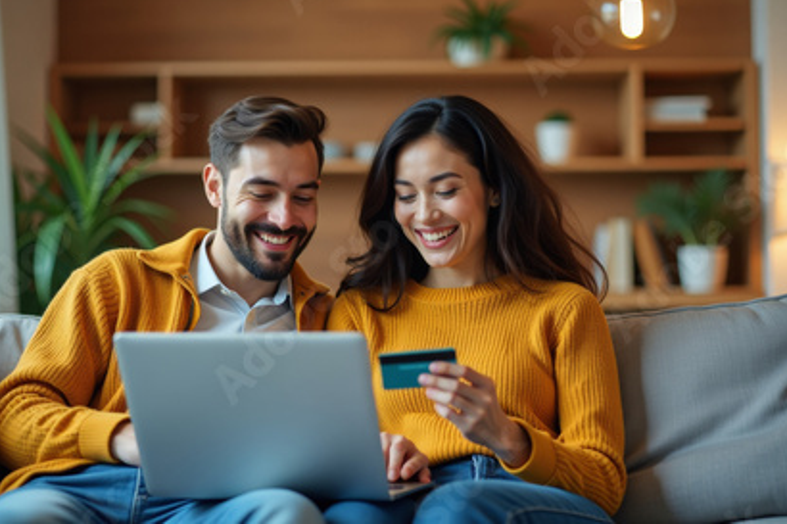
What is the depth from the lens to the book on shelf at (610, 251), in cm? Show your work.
Edges: (612, 218), (616, 293)
Physical size across the view ≈ 30.5 cm
Size in pixels = √((616 − 612)² + (293 − 218)²) = 75 px
Focal length ≈ 970 px
Depth = focal length × physical size / size in pixels = 970 × 30.5 / 75 = 394.5 cm
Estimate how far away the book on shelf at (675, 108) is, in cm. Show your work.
Edges: (646, 107), (711, 107)
Physical size across the view ≈ 26.2 cm
Size in pixels = 711 − 646 = 65 px
Depth = focal length × physical size / size in pixels = 970 × 26.2 / 65 = 391.0 cm
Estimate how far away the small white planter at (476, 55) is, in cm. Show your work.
Edges: (447, 52), (508, 52)
Physical size across the view ≈ 24.8 cm
Size in pixels = 508 − 447 = 61 px
Depth = focal length × physical size / size in pixels = 970 × 24.8 / 61 = 394.4 cm
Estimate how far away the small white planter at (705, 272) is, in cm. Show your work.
Edges: (677, 267), (727, 267)
Physical size across the view ≈ 19.9 cm
Size in pixels = 727 − 677 = 50 px
Depth = focal length × physical size / size in pixels = 970 × 19.9 / 50 = 386.1 cm
